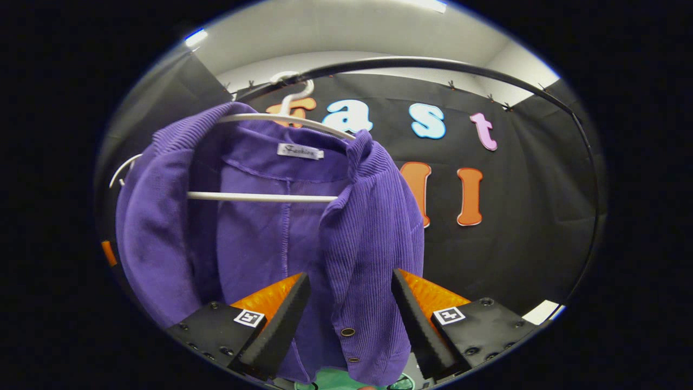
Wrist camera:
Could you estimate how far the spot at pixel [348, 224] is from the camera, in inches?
7.2 inches
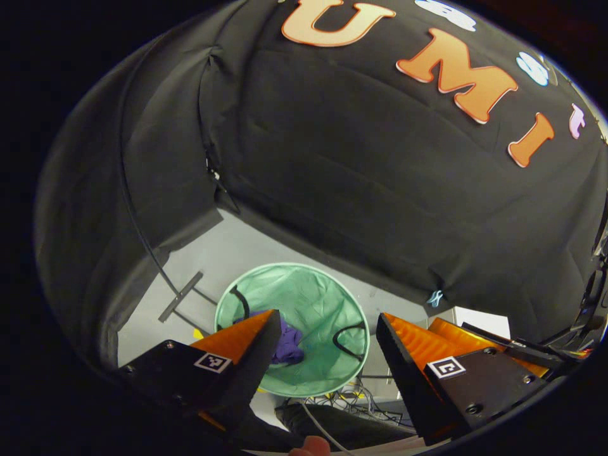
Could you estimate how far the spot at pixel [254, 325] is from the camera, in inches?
4.3 inches
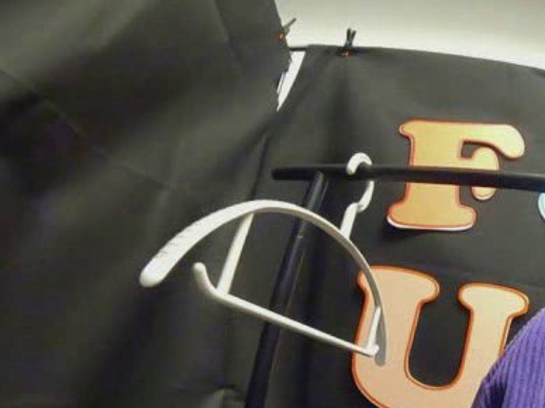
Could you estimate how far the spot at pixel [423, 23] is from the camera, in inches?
71.4 inches
